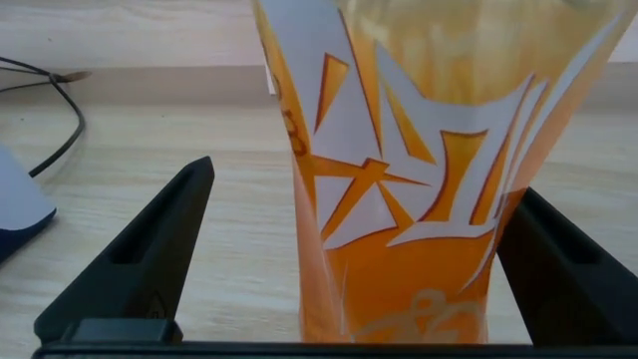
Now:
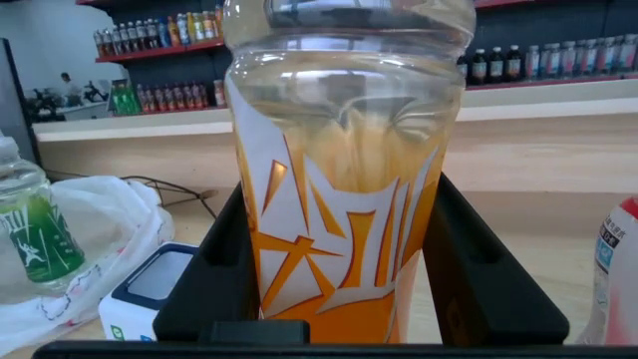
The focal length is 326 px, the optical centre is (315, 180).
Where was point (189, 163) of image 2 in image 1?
[38, 27]
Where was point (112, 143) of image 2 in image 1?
out of view
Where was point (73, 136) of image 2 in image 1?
out of view
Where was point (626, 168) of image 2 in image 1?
out of view
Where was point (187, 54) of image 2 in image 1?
out of view
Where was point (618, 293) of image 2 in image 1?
out of view
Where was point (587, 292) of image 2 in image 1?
out of view
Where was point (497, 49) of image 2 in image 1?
out of view
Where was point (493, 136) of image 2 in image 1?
out of view
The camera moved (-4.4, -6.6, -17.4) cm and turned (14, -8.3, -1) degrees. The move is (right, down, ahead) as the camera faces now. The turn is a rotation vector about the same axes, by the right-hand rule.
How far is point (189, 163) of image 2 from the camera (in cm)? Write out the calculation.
Match in image 1: (38, 27)
Lens distortion: small
Without the rotation = (38, 27) rotated by (-14, 8.3, 1) degrees = (129, 122)
Disparity in x = 129 − 189 = -60 px
Pixels from centre = 129 − 315 = -186 px
Depth = (focal length × move right − pixels from centre × move ahead) ÷ disparity = (326 × (-4.4) − (-186) × (-17.4)) ÷ (-60) = (-1434.4 − 3236.4) ÷ (-60) = -4670.8 ÷ (-60) = 77.8 cm
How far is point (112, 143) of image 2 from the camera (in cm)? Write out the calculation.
Match in image 1: out of view, so can't triangulate
Estimated depth ≈ 81.5 cm
